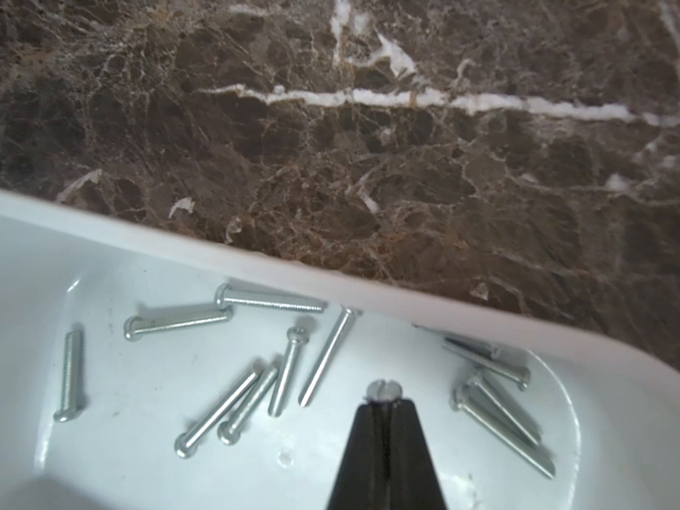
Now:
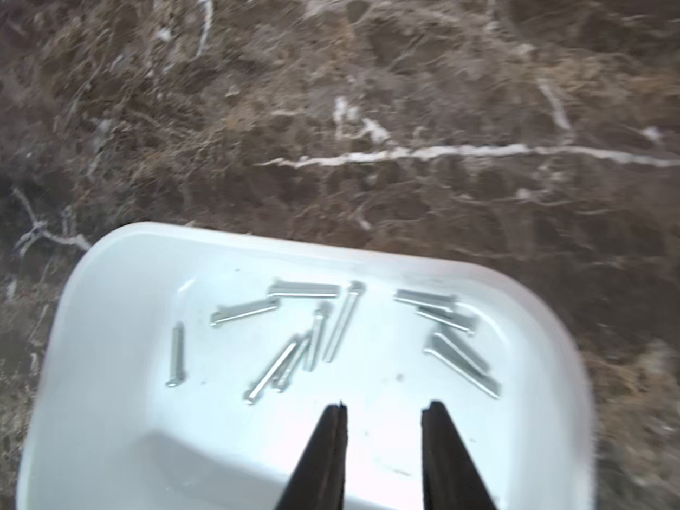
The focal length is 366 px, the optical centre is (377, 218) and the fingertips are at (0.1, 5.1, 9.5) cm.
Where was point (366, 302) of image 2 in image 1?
[365, 324]
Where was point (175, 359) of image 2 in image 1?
[70, 378]
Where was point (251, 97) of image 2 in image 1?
out of view
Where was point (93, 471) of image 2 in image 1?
out of view
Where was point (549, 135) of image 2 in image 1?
[665, 96]
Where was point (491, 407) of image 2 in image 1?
[541, 488]
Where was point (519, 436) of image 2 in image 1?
out of view
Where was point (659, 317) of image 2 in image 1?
out of view
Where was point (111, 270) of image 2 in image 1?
out of view
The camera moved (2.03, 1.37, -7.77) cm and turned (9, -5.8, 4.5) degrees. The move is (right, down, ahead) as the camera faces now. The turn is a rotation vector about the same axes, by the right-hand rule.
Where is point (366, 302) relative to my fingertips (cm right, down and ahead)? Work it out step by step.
Match in image 1: (365, 324)
Lens distortion: small
Without the rotation = (365, 324) rotated by (-9, 5.8, -4.5) degrees = (414, 389)
Disparity in y = 389 − 302 = 87 px
Pixels from centre = 389 − 218 = 171 px
Depth = (focal length × move down − pixels from centre × move ahead) ÷ disparity = (366 × 1.37 − 171 × (-7.77)) ÷ 87 = (501.42 − (-1328.67)) ÷ 87 = 1830.09 ÷ 87 = 21.0 cm
Right of the camera ≈ -0.6 cm
Down from the camera ≈ 4.5 cm
Offset = (right, down, depth) − fingertips = (-0.6, 4.5, 21.0) − (0.1, 5.1, 9.5) = (-0.7, -0.6, 11.5) cm
Between the fingers? no
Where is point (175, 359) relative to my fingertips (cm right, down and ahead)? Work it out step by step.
Match in image 1: (70, 378)
Lens distortion: small
Without the rotation = (70, 378) rotated by (-9, 5.8, -4.5) degrees = (121, 460)
Disparity in y = 460 − 359 = 101 px
Pixels from centre = 460 − 218 = 242 px
Depth = (focal length × move down − pixels from centre × move ahead) ÷ disparity = (366 × 1.37 − 242 × (-7.77)) ÷ 101 = (501.42 − (-1880.34)) ÷ 101 = 2381.76 ÷ 101 = 23.6 cm
Right of the camera ≈ -13.1 cm
Down from the camera ≈ 8.5 cm
Offset = (right, down, depth) − fingertips = (-13.1, 8.5, 23.6) − (0.1, 5.1, 9.5) = (-13.2, 3.4, 14.1) cm
Between the fingers? no
